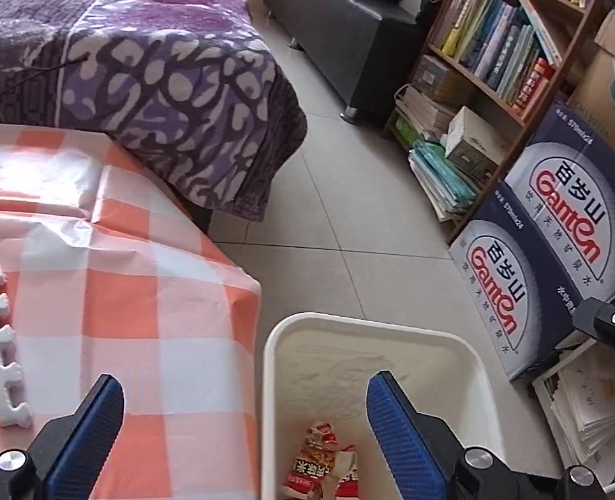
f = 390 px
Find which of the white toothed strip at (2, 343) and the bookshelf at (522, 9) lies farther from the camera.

The bookshelf is the farther one.

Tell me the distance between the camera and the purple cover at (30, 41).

353 millimetres or so.

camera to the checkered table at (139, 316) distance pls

About 262 millimetres from the camera.

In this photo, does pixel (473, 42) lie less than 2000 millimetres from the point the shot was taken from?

Yes.

